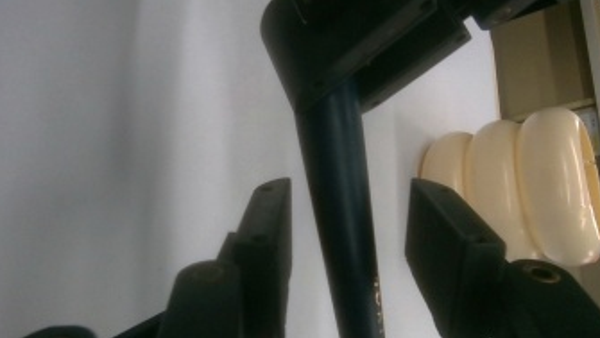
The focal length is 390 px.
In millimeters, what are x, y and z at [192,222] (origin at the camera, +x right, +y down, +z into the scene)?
(-39, 20, 143)

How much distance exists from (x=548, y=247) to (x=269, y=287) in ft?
0.762

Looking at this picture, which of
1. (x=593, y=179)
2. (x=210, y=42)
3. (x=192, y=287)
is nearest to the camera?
(x=192, y=287)

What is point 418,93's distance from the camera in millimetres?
299

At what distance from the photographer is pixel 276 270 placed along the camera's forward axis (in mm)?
71

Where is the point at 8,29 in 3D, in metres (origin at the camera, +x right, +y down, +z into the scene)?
(-0.080, -0.038, 0.111)

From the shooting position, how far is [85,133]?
0.121 meters

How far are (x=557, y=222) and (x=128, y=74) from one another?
0.231m

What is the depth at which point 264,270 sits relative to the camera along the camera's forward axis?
0.070m

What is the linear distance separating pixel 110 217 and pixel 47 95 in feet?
0.129

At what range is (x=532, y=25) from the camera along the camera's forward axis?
61.55 inches

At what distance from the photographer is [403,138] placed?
273 millimetres

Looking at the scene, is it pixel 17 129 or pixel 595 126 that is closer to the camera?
pixel 17 129

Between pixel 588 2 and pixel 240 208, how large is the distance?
70.33 inches

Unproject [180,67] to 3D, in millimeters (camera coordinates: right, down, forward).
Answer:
(-45, -38, 148)

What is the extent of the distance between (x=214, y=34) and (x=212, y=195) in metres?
0.066

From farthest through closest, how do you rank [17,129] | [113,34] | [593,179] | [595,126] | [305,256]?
[595,126], [593,179], [305,256], [113,34], [17,129]

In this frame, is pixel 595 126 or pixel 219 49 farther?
pixel 595 126

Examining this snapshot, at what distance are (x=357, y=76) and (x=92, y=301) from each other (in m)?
0.100

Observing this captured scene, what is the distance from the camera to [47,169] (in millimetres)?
112

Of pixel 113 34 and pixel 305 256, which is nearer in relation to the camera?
pixel 113 34

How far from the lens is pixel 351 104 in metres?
0.078

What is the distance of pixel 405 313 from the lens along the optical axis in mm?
244
